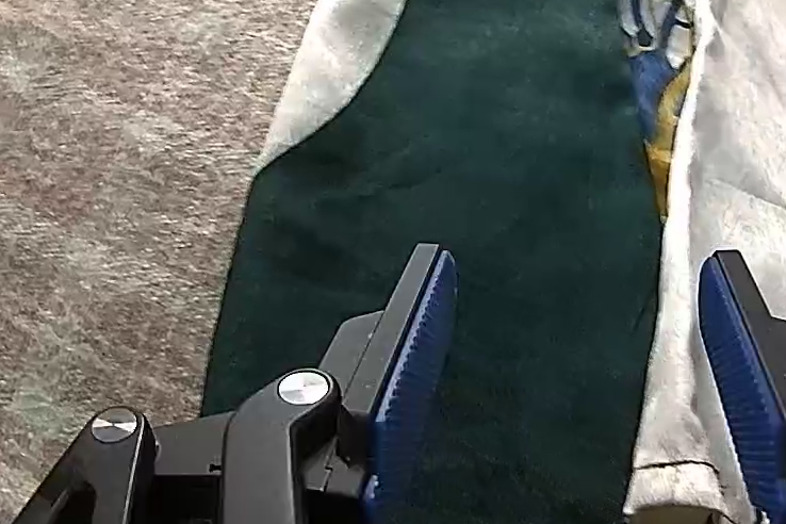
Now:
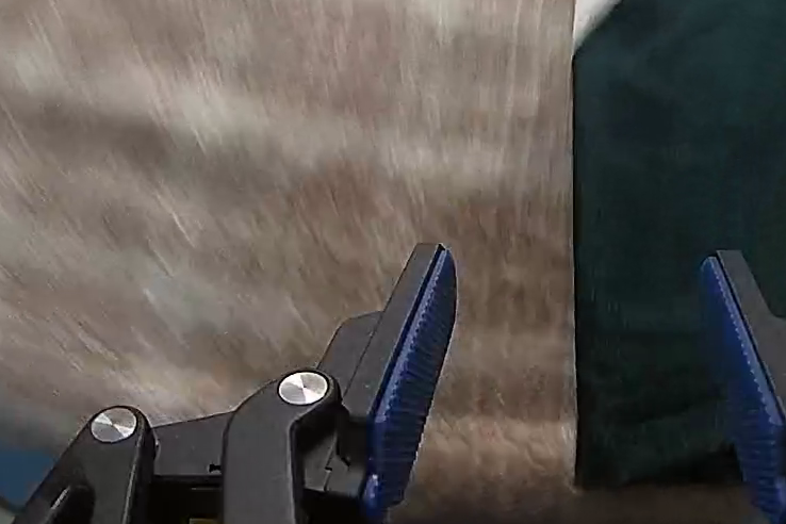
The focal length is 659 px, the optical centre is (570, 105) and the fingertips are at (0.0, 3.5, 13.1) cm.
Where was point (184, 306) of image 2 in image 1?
out of view
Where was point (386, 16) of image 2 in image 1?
[102, 133]
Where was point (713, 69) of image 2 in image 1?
[405, 222]
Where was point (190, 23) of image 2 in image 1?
out of view
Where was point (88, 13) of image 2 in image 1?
out of view
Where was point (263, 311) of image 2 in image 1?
out of view
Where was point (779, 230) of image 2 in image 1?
[474, 396]
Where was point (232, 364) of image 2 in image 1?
out of view
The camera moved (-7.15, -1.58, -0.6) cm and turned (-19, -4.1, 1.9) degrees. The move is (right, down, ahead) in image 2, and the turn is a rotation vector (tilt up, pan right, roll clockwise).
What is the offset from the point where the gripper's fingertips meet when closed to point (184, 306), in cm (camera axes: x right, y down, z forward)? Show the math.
Same point in image 1: out of view, so can't triangulate
Depth ≈ 11.6 cm
Right of the camera ≈ -8.1 cm
Down from the camera ≈ 4.2 cm
From the fingertips = (right, down, depth) - fingertips = (-8.1, 4.2, 11.6) - (0.0, 3.5, 13.1) = (-8.1, 0.7, -1.5) cm
If I closed now, would that point be between the fingertips? no
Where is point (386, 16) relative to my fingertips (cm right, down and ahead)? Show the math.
Same point in image 1: (102, 133)
Lens distortion: too large to triangulate
Depth ≈ 15.4 cm
Right of the camera = (x - centre x) · depth / focal length = (386 - 570) · 15.4 / 659 = -4.3 cm
Down from the camera = (y - centre y) · depth / focal length = (16 - 105) · 15.4 / 659 = -2.1 cm
From the fingertips = (right, down, depth) - fingertips = (-4.3, -2.1, 15.4) - (0.0, 3.5, 13.1) = (-4.3, -5.6, 2.3) cm
If I closed now, would that point be between the fingertips? no
